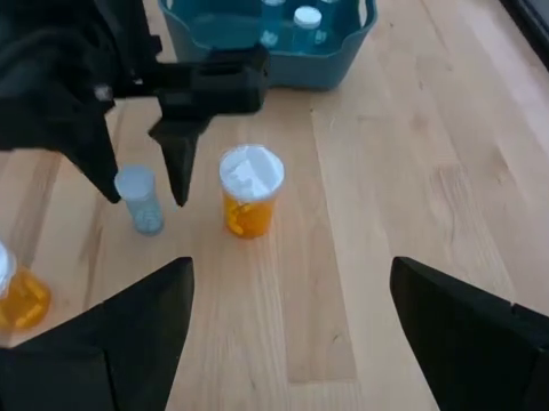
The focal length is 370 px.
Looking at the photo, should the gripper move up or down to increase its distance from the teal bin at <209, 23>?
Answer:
down
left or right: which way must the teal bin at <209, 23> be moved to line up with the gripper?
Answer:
right
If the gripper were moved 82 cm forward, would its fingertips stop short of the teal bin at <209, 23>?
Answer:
no
